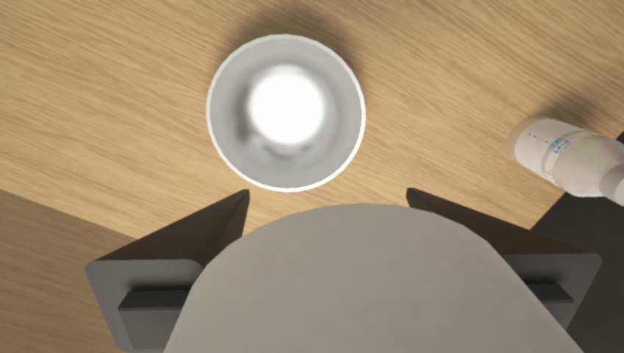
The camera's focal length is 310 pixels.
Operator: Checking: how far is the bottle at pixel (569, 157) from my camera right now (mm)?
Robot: 252 millimetres.
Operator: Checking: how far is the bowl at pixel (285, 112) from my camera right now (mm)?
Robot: 310 millimetres.
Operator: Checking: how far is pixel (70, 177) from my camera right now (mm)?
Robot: 342 millimetres.
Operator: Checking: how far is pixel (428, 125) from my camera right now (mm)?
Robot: 321 millimetres.
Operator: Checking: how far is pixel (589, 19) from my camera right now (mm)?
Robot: 281 millimetres.
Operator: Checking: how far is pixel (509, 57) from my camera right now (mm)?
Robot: 294 millimetres.
